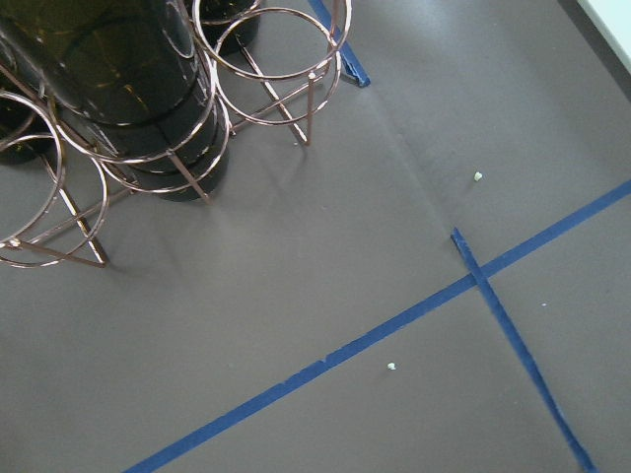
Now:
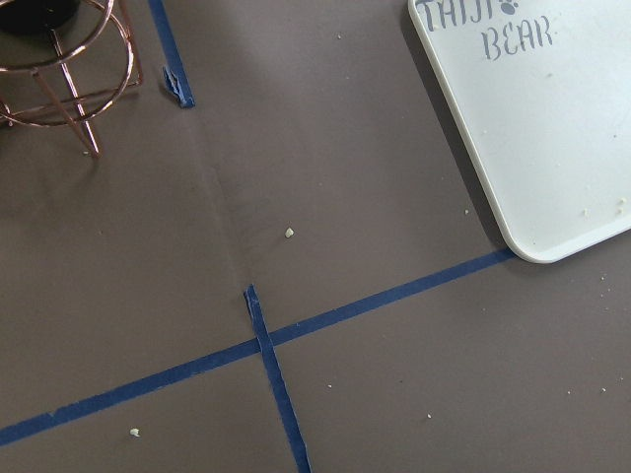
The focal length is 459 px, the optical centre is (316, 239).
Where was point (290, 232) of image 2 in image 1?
[478, 175]
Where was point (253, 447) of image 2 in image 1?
[491, 365]
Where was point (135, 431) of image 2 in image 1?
[391, 365]
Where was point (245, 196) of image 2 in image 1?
[432, 152]
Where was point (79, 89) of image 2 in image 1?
[275, 91]
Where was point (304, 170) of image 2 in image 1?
[477, 119]
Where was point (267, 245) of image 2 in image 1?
[461, 192]
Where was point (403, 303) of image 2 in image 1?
[594, 220]
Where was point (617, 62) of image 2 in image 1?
out of view
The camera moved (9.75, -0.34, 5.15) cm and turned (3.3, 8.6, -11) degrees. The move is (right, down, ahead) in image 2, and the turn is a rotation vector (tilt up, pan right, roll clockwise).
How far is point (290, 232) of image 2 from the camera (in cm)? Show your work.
Match in image 1: (478, 175)
Lens distortion: small
With the camera's turn undone = (478, 175) rotated by (-3.3, -8.6, 11) degrees = (410, 228)
Parallax in x = 410 − 290 = 120 px
Pixels from centre = 410 − 316 = 94 px
Depth = (focal length × move right − pixels from centre × move ahead) ÷ parallax = (459 × 9.75 − 94 × 5.15) ÷ 120 = (4475.25 − 484.1) ÷ 120 = 3991.15 ÷ 120 = 33.3 cm
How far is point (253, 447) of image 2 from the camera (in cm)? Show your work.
Match in image 1: (491, 365)
Lens distortion: small
With the camera's turn undone = (491, 365) rotated by (-3.3, -8.6, 11) degrees = (390, 412)
Parallax in x = 390 − 253 = 137 px
Pixels from centre = 390 − 316 = 74 px
Depth = (focal length × move right − pixels from centre × move ahead) ÷ parallax = (459 × 9.75 − 74 × 5.15) ÷ 137 = (4475.25 − 381.1) ÷ 137 = 4094.15 ÷ 137 = 29.9 cm
